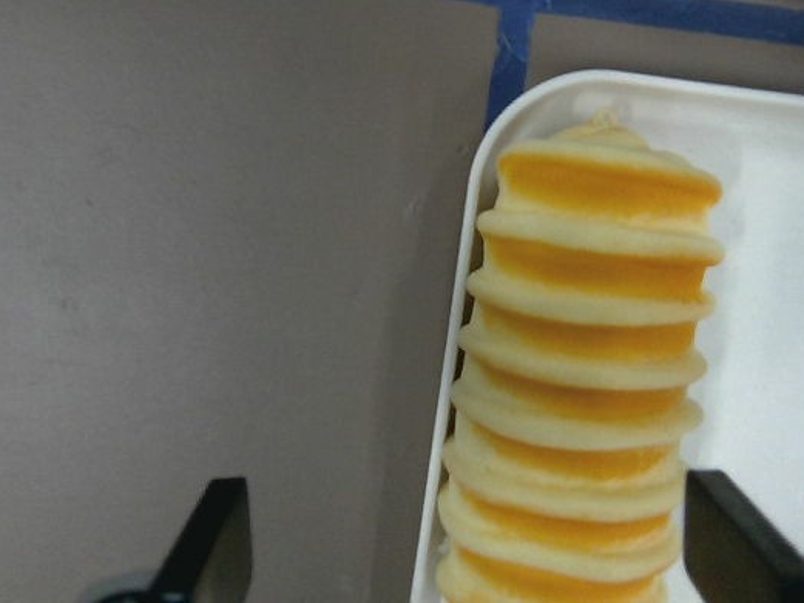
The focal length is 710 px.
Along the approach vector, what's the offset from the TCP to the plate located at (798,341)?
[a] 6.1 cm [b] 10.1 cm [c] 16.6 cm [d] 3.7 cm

a

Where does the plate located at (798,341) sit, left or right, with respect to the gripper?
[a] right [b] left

a

